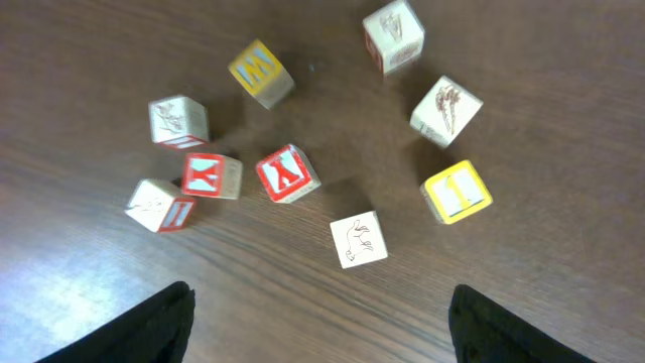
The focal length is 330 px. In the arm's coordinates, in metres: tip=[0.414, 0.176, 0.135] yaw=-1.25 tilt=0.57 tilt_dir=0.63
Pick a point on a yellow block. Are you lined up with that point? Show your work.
Yellow block: pixel (256, 67)
Going straight down, the gripper lands at: (354, 255)
Offset right in the picture ≈ -0.070 m
Offset up in the picture ≈ 0.131 m
Picture right, in the arm's axes = (cos(yaw), sin(yaw)) = (cos(-1.25), sin(-1.25)) = (0.315, -0.949)
Picture up, in the arm's axes = (-sin(yaw), cos(yaw)) = (0.949, 0.315)
Move = offset right · picture right + offset up · picture up = -0.070 · (0.315, -0.949) + 0.131 · (0.949, 0.315) = (0.102, 0.108) m
Goal = tip + move = (0.414, 0.176) + (0.102, 0.108) = (0.516, 0.284) m
Distance to move = √(0.102² + 0.108²) = 0.149 m
Lined up (within 0.02 m)? 0.149 ≥ 0.02, so no
